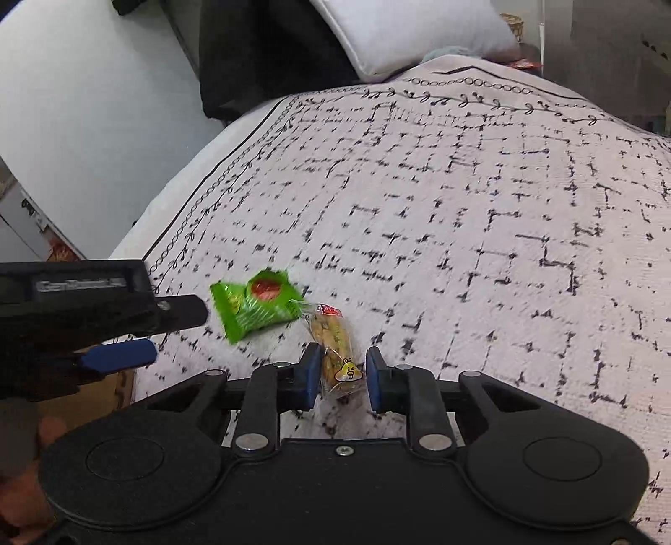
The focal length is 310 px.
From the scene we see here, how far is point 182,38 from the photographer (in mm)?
977

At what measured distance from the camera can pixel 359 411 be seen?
15.7cm

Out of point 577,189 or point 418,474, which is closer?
point 418,474

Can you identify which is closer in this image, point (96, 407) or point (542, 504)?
point (542, 504)

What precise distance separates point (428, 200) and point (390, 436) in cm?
17.2

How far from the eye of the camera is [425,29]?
0.346 m

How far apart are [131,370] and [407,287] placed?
0.248m

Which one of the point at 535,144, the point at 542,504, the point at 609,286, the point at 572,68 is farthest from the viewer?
the point at 572,68

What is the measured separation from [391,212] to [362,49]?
0.278 m

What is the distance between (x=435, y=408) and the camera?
0.070m

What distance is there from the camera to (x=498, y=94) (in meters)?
0.278

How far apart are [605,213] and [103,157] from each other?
57.77 inches

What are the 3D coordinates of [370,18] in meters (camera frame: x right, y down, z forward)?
(0.038, -0.364, 0.331)

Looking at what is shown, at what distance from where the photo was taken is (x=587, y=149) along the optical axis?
201 millimetres

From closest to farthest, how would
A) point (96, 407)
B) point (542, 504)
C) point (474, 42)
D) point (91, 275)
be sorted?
point (542, 504)
point (91, 275)
point (96, 407)
point (474, 42)

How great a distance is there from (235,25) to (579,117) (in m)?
0.483

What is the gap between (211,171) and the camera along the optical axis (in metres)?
0.378

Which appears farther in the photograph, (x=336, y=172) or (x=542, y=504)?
(x=336, y=172)

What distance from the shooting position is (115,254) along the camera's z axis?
1.162ft

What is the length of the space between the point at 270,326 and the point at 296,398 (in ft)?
0.423

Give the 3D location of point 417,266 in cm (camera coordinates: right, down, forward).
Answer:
(4.8, -0.7, 20.2)

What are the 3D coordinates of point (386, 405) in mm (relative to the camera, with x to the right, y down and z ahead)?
(13, 40, 91)

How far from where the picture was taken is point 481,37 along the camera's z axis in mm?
380
